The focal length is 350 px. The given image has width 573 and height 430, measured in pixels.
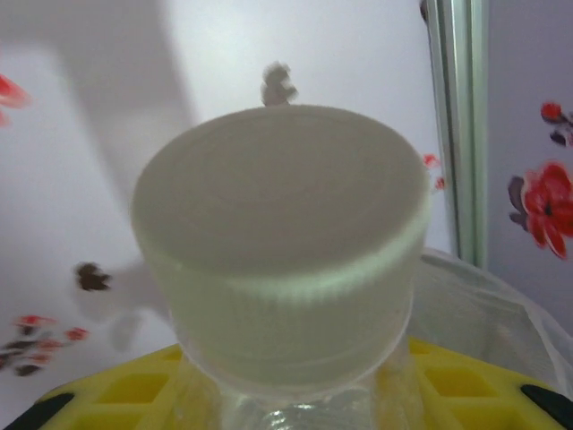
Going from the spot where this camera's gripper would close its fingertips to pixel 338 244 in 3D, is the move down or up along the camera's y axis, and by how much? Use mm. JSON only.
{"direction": "up", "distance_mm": 32}

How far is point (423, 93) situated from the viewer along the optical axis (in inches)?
14.16

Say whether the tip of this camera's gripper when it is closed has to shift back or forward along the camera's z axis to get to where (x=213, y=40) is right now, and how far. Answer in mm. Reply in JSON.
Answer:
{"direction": "forward", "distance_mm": 181}

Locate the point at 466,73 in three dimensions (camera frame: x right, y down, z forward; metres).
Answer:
(0.169, -0.135, 0.327)

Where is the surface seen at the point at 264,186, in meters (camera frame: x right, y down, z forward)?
(-0.005, -0.006, 0.071)

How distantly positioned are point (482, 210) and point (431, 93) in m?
0.177

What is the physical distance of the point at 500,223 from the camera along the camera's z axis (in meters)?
0.435

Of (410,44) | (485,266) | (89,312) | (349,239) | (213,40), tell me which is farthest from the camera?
(485,266)

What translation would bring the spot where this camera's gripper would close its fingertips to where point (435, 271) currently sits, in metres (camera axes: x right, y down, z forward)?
(0.124, 0.012, 0.206)

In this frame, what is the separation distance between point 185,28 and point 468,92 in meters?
0.269

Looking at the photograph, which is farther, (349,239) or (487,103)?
(487,103)

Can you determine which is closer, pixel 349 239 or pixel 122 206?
pixel 349 239

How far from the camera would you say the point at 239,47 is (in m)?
0.283

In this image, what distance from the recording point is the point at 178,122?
301mm

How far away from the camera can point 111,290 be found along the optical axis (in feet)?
1.242

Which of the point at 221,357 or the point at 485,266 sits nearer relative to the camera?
the point at 221,357

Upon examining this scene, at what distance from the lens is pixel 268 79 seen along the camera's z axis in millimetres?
304

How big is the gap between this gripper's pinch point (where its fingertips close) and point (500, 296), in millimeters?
214

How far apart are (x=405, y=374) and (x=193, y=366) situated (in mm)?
44

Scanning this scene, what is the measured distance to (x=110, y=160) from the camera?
0.302 metres

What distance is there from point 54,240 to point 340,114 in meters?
0.340

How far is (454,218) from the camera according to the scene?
1.553ft

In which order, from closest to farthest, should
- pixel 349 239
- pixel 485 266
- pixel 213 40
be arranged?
pixel 349 239, pixel 213 40, pixel 485 266

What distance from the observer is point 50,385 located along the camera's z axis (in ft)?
1.402

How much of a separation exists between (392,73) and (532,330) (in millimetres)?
247

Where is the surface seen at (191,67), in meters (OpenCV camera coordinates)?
(-0.079, -0.119, 0.280)

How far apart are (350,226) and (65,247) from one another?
35.6 centimetres
